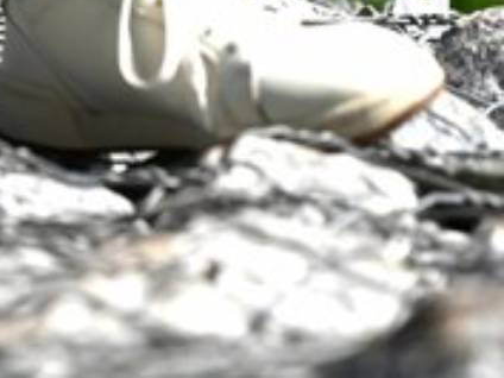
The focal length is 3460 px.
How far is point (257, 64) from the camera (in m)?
1.920
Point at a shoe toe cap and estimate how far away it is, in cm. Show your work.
Position in the image: (346, 80)
Opposite edges: (258, 87), (443, 75)
Span in pixels = √((443 - 258)² + (87 - 75)²) = 185 px
Actual span ≈ 10.3 cm
Depth = focal length · actual span / span in pixels = 3460 · 10.3 / 185 = 192.6 cm
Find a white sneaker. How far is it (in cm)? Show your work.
Position in the image: (182, 37)
Opposite edges: (2, 1), (442, 83)
Span in pixels = √((442 - 2)² + (83 - 1)²) = 448 px
Actual span ≈ 25.1 cm
Depth = focal length · actual span / span in pixels = 3460 · 25.1 / 448 = 193.9 cm
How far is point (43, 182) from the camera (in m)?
1.891
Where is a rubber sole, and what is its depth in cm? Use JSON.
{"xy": [146, 131], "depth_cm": 194.4}
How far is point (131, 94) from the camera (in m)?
1.933
